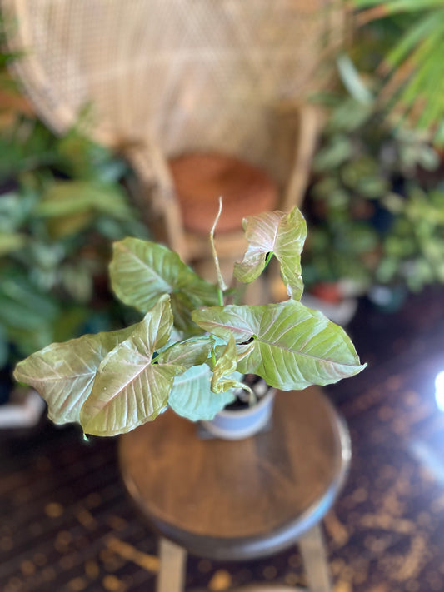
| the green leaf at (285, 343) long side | 18.1 cm |
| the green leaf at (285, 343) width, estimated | 8.9 cm |
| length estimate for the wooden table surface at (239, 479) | 30.4 cm |
